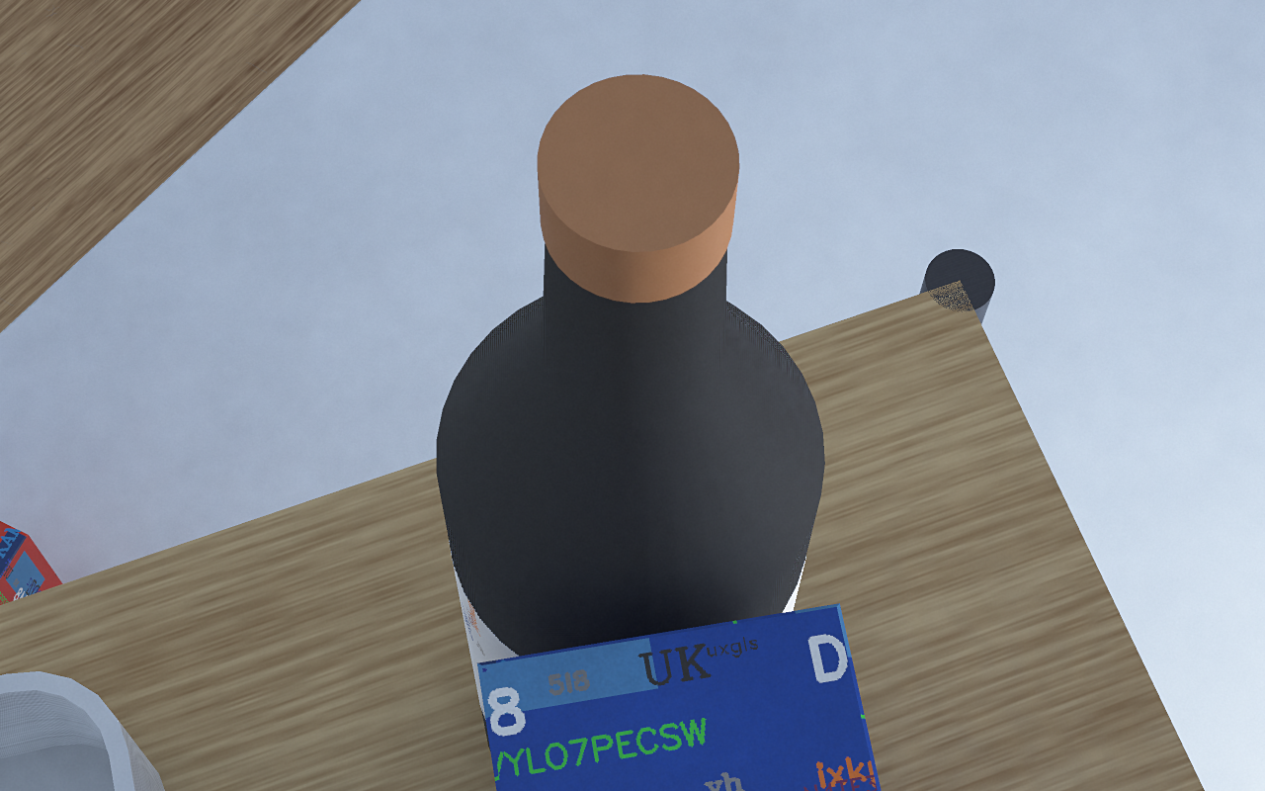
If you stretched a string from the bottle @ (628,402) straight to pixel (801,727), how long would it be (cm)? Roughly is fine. 7
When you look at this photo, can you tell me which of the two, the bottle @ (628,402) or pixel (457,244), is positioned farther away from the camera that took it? pixel (457,244)
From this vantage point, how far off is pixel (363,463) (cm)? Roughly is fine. 111
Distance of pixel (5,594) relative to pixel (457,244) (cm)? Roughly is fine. 31
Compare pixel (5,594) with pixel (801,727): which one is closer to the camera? pixel (801,727)
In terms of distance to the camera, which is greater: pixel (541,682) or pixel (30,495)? pixel (30,495)
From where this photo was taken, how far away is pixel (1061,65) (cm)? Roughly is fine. 121
